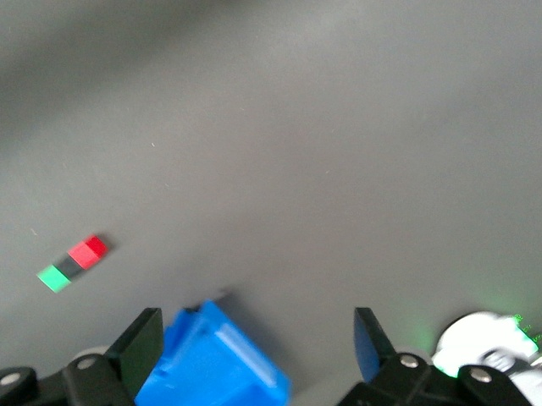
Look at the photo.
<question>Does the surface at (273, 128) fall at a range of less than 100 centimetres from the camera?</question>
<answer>Yes.</answer>
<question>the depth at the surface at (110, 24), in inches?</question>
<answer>Approx. 18.7 inches.</answer>
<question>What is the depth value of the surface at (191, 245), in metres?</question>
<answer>Approx. 0.589 metres.</answer>
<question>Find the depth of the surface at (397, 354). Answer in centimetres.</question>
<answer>Approx. 10.9 centimetres.</answer>
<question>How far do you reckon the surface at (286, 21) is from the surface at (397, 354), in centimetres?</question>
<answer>Approx. 50.7 centimetres.</answer>
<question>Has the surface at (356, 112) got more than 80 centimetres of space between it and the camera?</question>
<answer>No.</answer>
